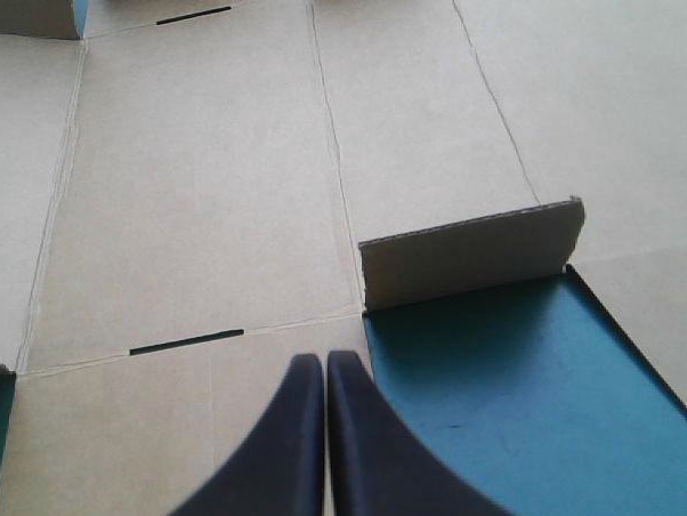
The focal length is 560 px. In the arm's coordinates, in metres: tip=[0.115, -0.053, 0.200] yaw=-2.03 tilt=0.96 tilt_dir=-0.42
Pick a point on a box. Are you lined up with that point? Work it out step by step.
Box: pixel (197, 194)
Going straight down, the gripper lands at: (348, 508)
Gap right in the image ≈ -0.080 m
Gap up in the image ≈ 0.173 m
Image right, in the arm's axes = (cos(yaw), sin(yaw)) = (cos(-2.03), sin(-2.03)) = (-0.443, -0.896)
Image up, in the arm's axes = (-sin(yaw), cos(yaw)) = (0.896, -0.443)
Move = gap right × image right + gap up × image up = -0.080 × (-0.443, -0.896) + 0.173 × (0.896, -0.443) = (0.190, -0.005) m
Goal = tip + move = (0.115, -0.053) + (0.190, -0.005) = (0.305, -0.058) m
Distance to move = √(0.190² + (-0.005)²) = 0.190 m
Lined up (within 0.02 m)? 0.190 ≥ 0.02, so no
